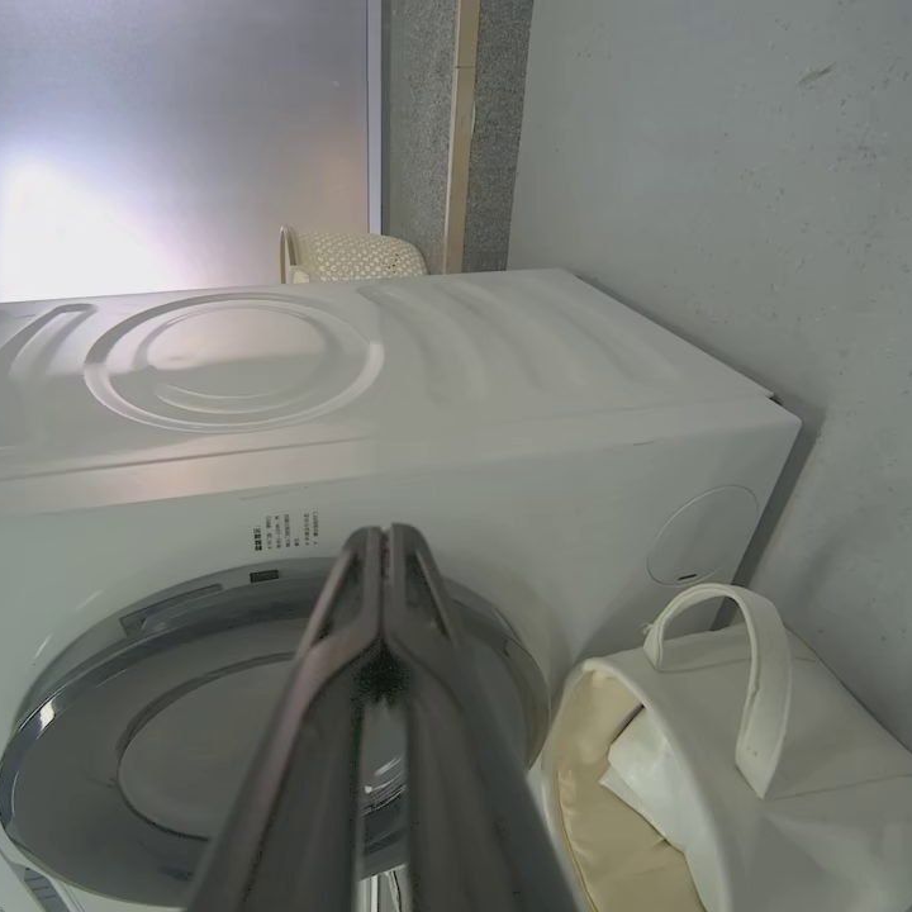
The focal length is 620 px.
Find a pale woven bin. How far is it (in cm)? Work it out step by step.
Location: (319, 255)
Opposite edges: (280, 255), (419, 255)
Apparent size = 419 − 280 = 139 px
Real size ≈ 21.3 cm
Distance = focal length × real size ÷ apparent size = 620 × 21.3 ÷ 139 = 95.0 cm
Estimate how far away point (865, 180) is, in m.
0.437
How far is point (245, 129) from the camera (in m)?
1.070
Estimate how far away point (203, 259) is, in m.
1.154
